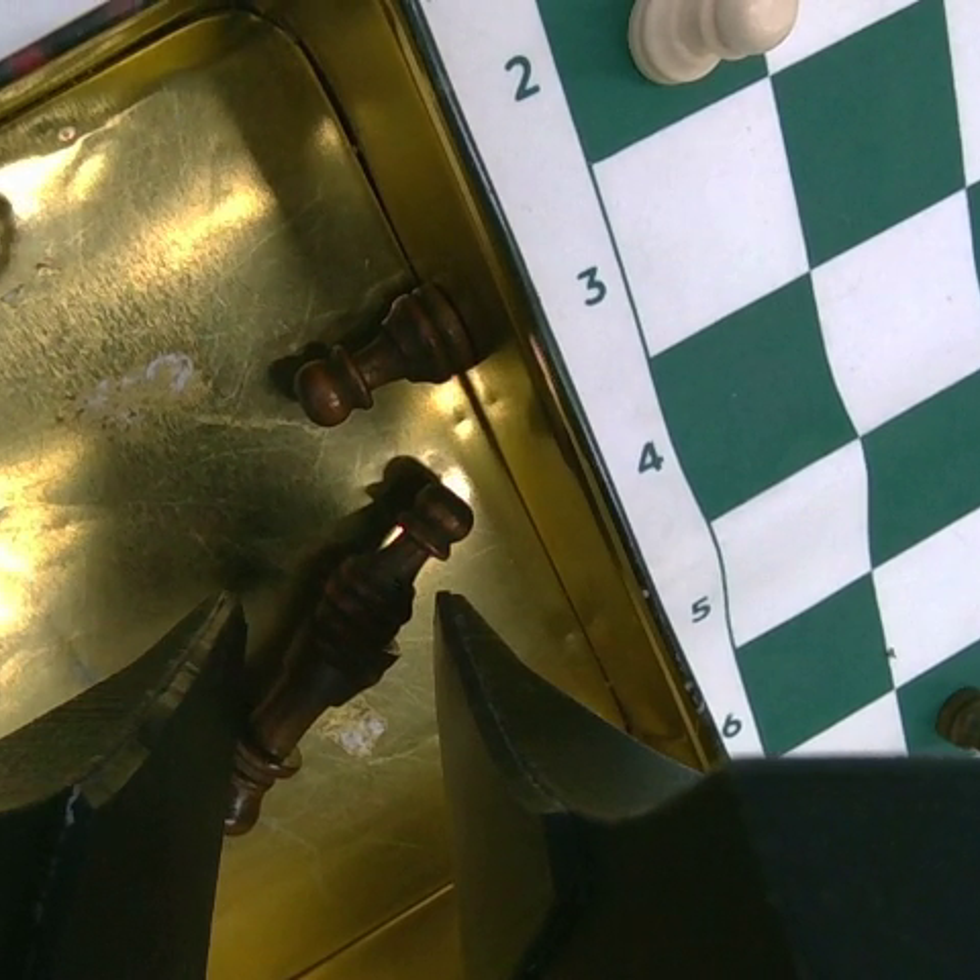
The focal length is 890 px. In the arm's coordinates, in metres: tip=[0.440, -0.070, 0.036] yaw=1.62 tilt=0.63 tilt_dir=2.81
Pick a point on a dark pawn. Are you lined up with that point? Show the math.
Dark pawn: pixel (423, 348)
Going straight down, the gripper lands at: (334, 607)
Gap right in the image ≈ 0.014 m
Gap up in the image ≈ 0.043 m
Image right, in the arm's axes = (cos(yaw), sin(yaw)) = (cos(1.62), sin(1.62)) = (-0.049, 0.999)
Image up, in the arm's axes = (-sin(yaw), cos(yaw)) = (-0.999, -0.049)
Move = gap right × image right + gap up × image up = 0.014 × (-0.049, 0.999) + 0.043 × (-0.999, -0.049) = (-0.044, 0.012) m
New position = tip + move = (0.440, -0.070) + (-0.044, 0.012) = (0.396, -0.058) m
Distance to move = √((-0.044)² + 0.012²) = 0.046 m
Lined up (within 0.02 m)? 0.046 ≥ 0.02, so no
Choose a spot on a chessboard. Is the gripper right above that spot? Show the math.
Chessboard: pixel (872, 246)
Going straight down, the gripper lands at: (334, 607)
Gap right in the image ≈ 0.111 m
Gap up in the image ≈ 0.059 m
Image right, in the arm's axes = (cos(yaw), sin(yaw)) = (cos(1.62), sin(1.62)) = (-0.049, 0.999)
Image up, in the arm's axes = (-sin(yaw), cos(yaw)) = (-0.999, -0.049)
Move = gap right × image right + gap up × image up = 0.111 × (-0.049, 0.999) + 0.059 × (-0.999, -0.049) = (-0.064, 0.108) m
New position = tip + move = (0.440, -0.070) + (-0.064, 0.108) = (0.376, 0.038) m
Distance to move = √((-0.064)² + 0.108²) = 0.126 m
Lined up (within 0.02 m)? 0.126 ≥ 0.02, so no
